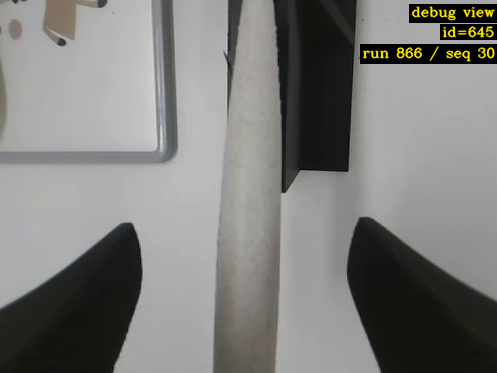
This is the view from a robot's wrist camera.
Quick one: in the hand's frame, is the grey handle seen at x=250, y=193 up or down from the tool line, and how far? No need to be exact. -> Up 2 centimetres.
